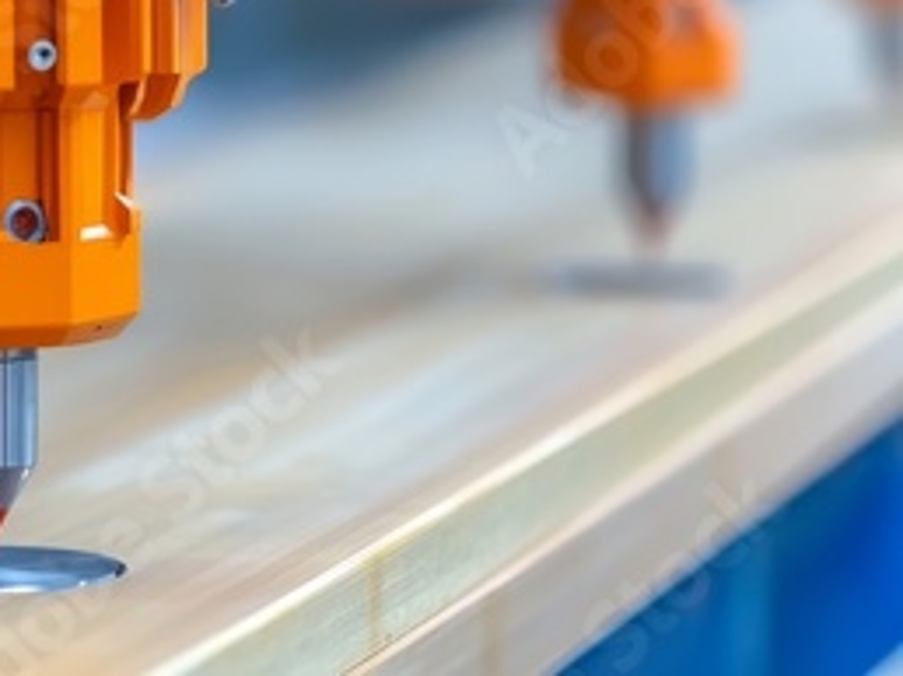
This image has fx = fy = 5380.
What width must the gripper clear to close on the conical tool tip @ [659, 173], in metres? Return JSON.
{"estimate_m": 0.04}

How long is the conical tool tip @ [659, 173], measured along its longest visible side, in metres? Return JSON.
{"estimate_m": 0.07}

